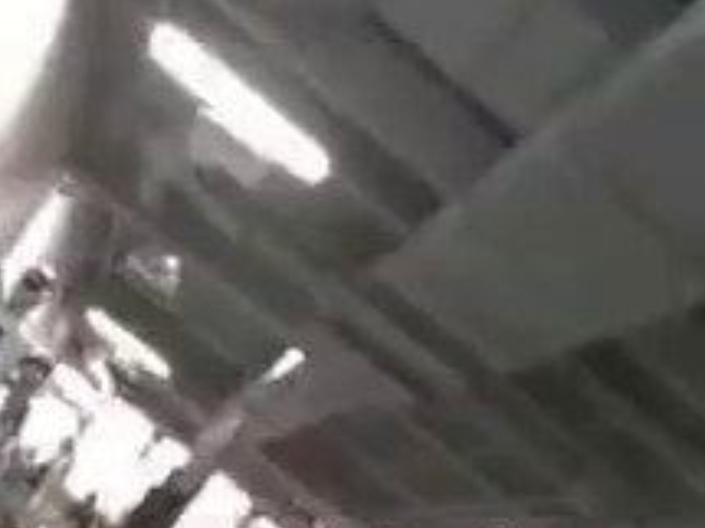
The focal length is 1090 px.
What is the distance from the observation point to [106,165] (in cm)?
865.2

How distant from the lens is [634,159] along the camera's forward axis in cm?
416.6

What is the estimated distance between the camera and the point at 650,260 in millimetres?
4642

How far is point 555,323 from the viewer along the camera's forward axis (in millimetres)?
5695

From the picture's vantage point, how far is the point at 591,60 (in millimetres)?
4909

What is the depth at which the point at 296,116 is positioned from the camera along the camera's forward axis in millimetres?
6694

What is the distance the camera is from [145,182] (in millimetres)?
8677

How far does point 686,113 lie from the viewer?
3782 millimetres

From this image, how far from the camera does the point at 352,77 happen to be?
6045 mm
